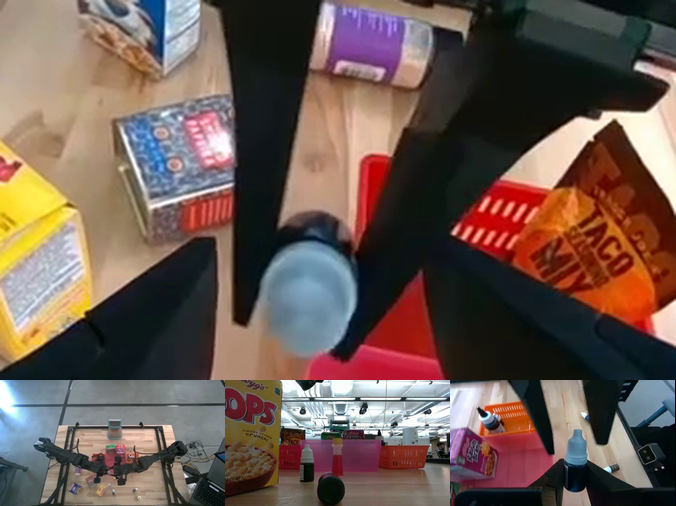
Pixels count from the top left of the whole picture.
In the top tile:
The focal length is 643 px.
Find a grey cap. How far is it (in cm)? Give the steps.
Pixel: (308, 288)
Endpoints: (259, 285), (357, 285)
Apparent size = 357 - 259 = 98 px
True size ≈ 1.8 cm
Distance from the camera = focal length × true size / apparent size = 643 × 1.8 / 98 = 11.8 cm
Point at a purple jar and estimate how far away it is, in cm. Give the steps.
Pixel: (367, 38)
Endpoints: (366, 81), (380, 11)
Apparent size = √((380 - 366)² + (81 - 11)²) = 71 px
True size ≈ 4.7 cm
Distance from the camera = focal length × true size / apparent size = 643 × 4.7 / 71 = 42.6 cm
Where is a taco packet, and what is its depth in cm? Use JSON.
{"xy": [611, 253], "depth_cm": 30.5}
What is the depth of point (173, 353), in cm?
7.6
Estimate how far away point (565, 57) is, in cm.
10.3
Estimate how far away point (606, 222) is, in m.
0.305
